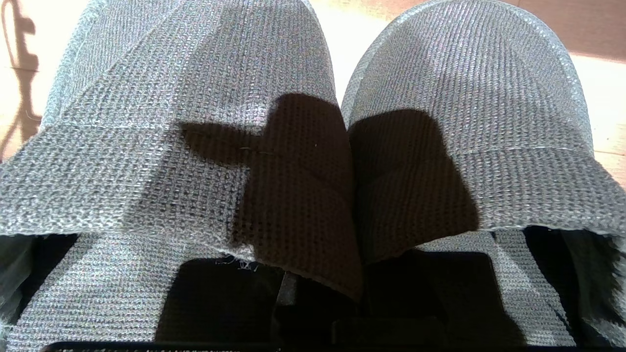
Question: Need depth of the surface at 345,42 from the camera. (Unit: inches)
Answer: 16.4

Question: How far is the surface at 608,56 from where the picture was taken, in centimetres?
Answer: 41.8

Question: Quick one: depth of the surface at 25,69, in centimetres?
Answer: 42.7

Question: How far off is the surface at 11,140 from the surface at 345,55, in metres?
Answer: 0.493

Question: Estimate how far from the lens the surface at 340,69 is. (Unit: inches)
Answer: 16.8

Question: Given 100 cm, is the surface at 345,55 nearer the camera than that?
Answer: Yes.

